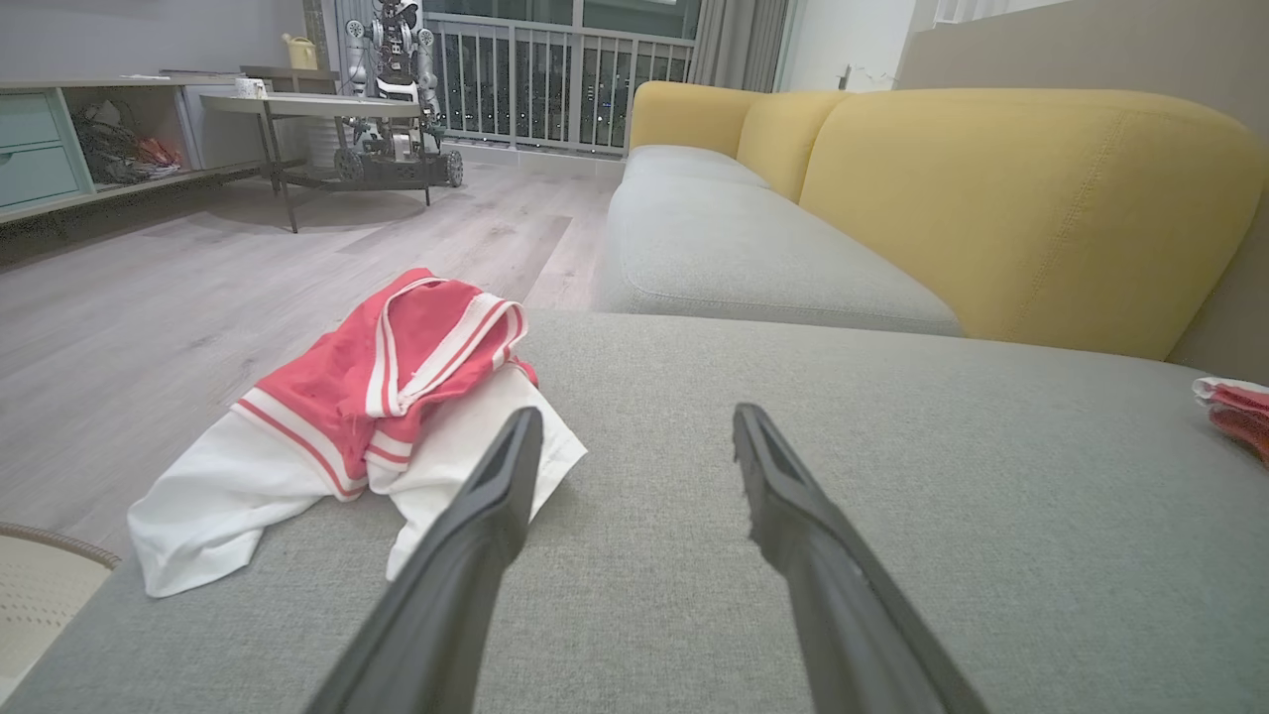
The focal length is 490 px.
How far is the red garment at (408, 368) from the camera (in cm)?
27.0
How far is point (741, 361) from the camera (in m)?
0.430
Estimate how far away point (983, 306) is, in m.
0.766
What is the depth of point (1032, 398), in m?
0.416
